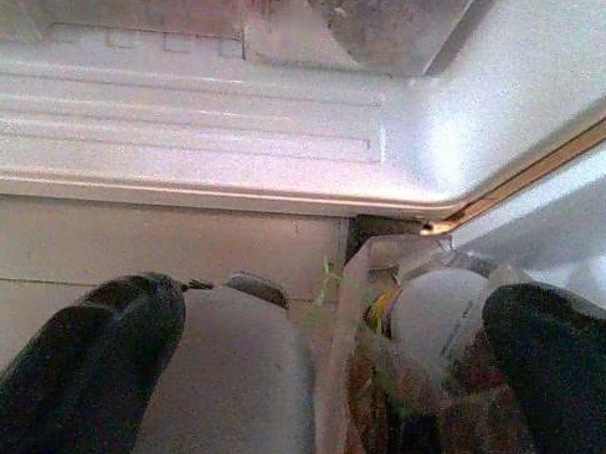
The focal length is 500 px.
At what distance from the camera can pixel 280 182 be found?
0.350 m

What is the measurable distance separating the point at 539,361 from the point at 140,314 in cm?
6.7

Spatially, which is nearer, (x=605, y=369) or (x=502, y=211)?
(x=605, y=369)

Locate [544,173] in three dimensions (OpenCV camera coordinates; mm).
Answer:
(112, -25, 237)

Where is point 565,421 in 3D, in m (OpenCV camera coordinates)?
(0.041, 0.030, 0.078)

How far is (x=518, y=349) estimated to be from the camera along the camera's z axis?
0.302 feet

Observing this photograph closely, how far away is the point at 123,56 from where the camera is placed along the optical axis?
35.2 centimetres

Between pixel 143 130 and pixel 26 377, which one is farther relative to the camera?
pixel 143 130

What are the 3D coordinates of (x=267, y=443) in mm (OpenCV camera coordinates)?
(-8, 46, 106)

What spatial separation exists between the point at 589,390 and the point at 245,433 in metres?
0.066

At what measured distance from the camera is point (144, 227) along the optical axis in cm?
51.3

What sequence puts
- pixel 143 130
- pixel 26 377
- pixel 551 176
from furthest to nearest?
pixel 143 130 > pixel 551 176 > pixel 26 377

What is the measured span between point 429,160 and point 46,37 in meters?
0.278

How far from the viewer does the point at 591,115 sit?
7.77 inches

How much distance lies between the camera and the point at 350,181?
355 millimetres

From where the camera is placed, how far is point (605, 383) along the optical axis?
0.227 ft

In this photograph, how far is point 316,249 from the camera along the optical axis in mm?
516

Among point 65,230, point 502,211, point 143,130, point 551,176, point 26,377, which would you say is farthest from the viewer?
point 65,230

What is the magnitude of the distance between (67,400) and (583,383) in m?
0.071

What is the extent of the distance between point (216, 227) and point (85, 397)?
457 millimetres

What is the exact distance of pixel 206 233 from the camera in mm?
515

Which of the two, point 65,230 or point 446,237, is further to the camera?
point 65,230
